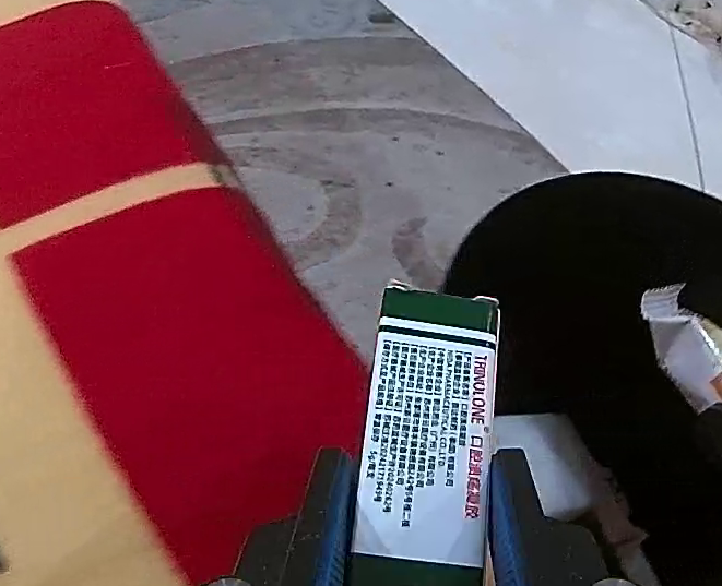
Length of the straight line joining the point at 444,389 and the point at 482,16?
A) 123.6cm
B) 69.6cm
C) 219.5cm
A
How far do you reckon the point at 121,16 is from the point at 297,154?
A) 101.1cm
B) 40.3cm
C) 63.9cm
C
Check: the point at 58,81 nearer than 11cm to camera?
A) Yes
B) No
B
In three-dimensional space, how far apart are the point at 58,81 and the point at 216,126?
A) 46.7cm
B) 70.8cm
B
Checking: how far is the point at 482,16 from my camera right now?
A) 120.2cm
B) 229.6cm
C) 438.3cm
A
